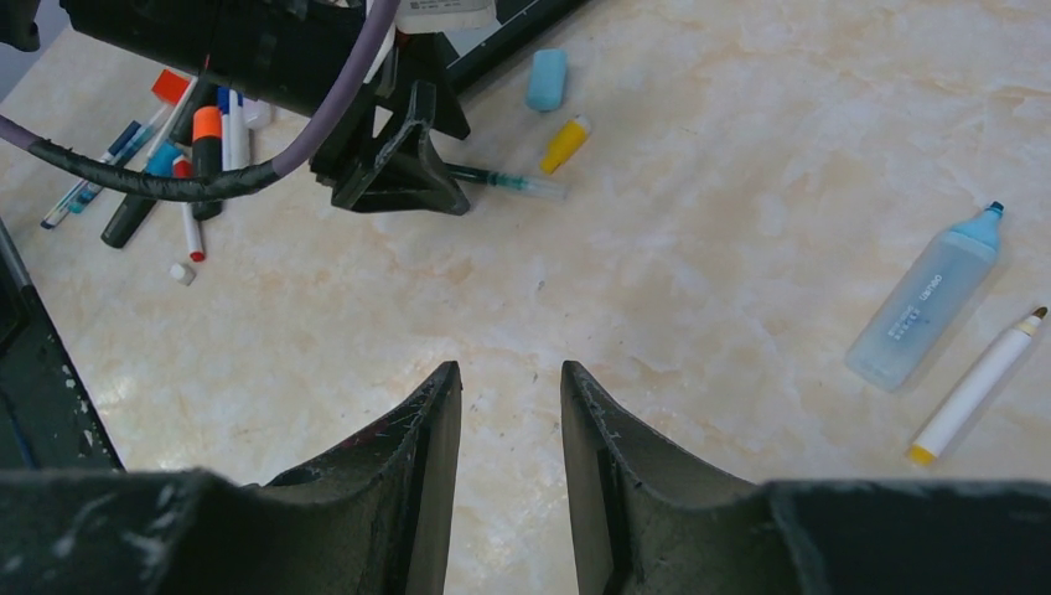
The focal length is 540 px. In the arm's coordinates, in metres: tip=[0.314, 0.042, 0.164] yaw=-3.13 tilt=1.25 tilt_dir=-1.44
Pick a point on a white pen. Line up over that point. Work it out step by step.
White pen: pixel (1009, 346)
Spot straight below the gripper: (609, 435)
Gap right in the image ≈ 0.180 m
Gap up in the image ≈ 0.030 m
Image right, in the arm's axes = (cos(yaw), sin(yaw)) = (cos(-3.13), sin(-3.13)) = (-1.000, -0.012)
Image up, in the arm's axes = (-sin(yaw), cos(yaw)) = (0.012, -1.000)
Move = gap right × image right + gap up × image up = 0.180 × (-1.000, -0.012) + 0.030 × (0.012, -1.000) = (-0.180, -0.032) m
New position = tip + move = (0.314, 0.042) + (-0.180, -0.032) = (0.134, 0.010) m
Distance to move = √((-0.180)² + (-0.032)²) = 0.183 m
Lined up before the move (within 0.02 m)? 0.183 ≥ 0.02, so no
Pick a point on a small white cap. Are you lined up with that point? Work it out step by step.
Small white cap: pixel (180, 272)
Spot straight below the gripper: (609, 435)
Gap right in the image ≈ -0.340 m
Gap up in the image ≈ 0.140 m
Image right, in the arm's axes = (cos(yaw), sin(yaw)) = (cos(-3.13), sin(-3.13)) = (-1.000, -0.012)
Image up, in the arm's axes = (-sin(yaw), cos(yaw)) = (0.012, -1.000)
Move = gap right × image right + gap up × image up = -0.340 × (-1.000, -0.012) + 0.140 × (0.012, -1.000) = (0.342, -0.136) m
New position = tip + move = (0.314, 0.042) + (0.342, -0.136) = (0.656, -0.094) m
Distance to move = √(0.342² + (-0.136)²) = 0.368 m
Lined up (within 0.02 m)? 0.368 ≥ 0.02, so no
